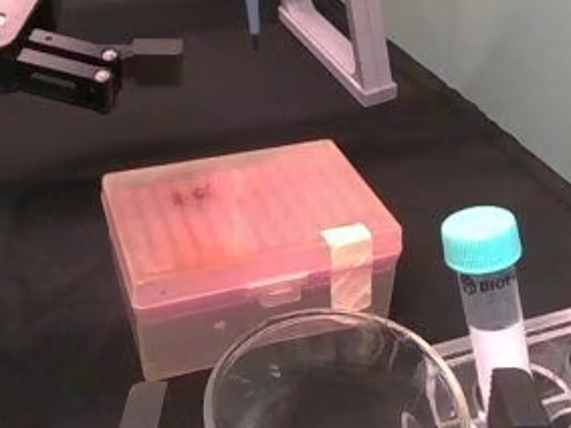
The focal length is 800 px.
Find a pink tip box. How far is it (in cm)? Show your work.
Location: (249, 237)
Opposite edges: (119, 280), (387, 213)
Span in pixels = √((387 - 119)² + (280 - 213)²) = 276 px
True span ≈ 11.9 cm
Distance = focal length · true span / span in pixels = 800 · 11.9 / 276 = 34.5 cm
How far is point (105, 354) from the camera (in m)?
0.34
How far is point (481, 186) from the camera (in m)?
0.46
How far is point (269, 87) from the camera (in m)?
0.56
